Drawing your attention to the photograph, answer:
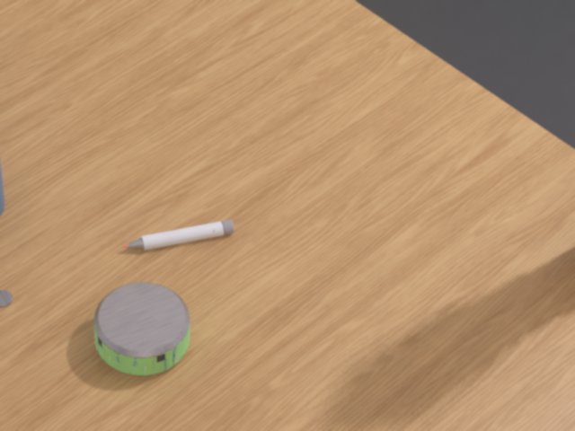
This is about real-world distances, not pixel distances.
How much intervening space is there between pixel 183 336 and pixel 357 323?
167 mm

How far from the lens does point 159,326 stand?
1427 millimetres

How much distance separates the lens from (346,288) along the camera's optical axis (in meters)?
1.514

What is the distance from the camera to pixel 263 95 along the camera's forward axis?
1681 mm

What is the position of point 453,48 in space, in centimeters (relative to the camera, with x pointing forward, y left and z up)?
(288.1, -29.5, 29.8)

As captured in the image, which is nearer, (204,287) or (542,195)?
(204,287)

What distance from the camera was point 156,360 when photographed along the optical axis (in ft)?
4.646

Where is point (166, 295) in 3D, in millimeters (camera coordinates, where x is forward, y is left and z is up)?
(1451, 108, -72)

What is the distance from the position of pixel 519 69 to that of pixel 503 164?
1.251m

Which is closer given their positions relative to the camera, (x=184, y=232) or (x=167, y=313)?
(x=167, y=313)

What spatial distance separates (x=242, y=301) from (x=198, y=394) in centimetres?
11.3

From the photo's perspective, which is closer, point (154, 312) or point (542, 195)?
point (154, 312)

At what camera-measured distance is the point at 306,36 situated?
5.731ft

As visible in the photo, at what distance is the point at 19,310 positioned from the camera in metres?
1.474

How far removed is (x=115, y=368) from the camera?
143.0cm

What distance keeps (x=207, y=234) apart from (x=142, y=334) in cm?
15.4

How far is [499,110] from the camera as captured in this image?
1.687 meters
